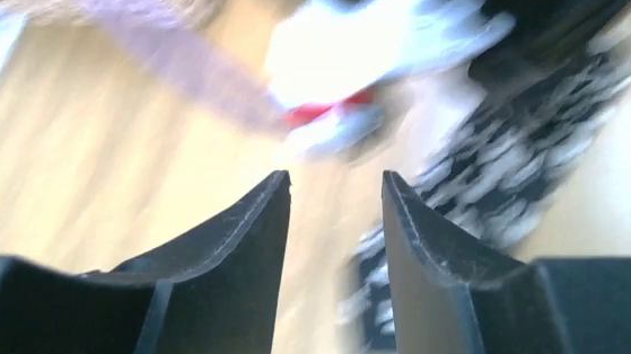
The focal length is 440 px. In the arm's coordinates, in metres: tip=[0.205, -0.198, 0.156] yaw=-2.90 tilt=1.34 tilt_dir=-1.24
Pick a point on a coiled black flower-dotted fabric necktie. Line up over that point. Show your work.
Coiled black flower-dotted fabric necktie: at (496, 174)
Where the gripper would land: (425, 248)
Error right in the picture ≈ 0.046 m
Error up in the picture ≈ 0.041 m
Picture right, in the arm's axes = (cos(yaw), sin(yaw)) = (cos(-2.90), sin(-2.90)) = (-0.971, -0.239)
Picture up, in the arm's axes = (-sin(yaw), cos(yaw)) = (0.239, -0.971)
Move = error right · picture right + error up · picture up = 0.046 · (-0.971, -0.239) + 0.041 · (0.239, -0.971) = (-0.035, -0.051) m
Target = tip + move = (0.205, -0.198) + (-0.035, -0.051) = (0.170, -0.249) m
Distance to move = √((-0.035)² + (-0.051)²) = 0.062 m
Lined up already (within 0.02 m)? 0.062 ≥ 0.02, so no
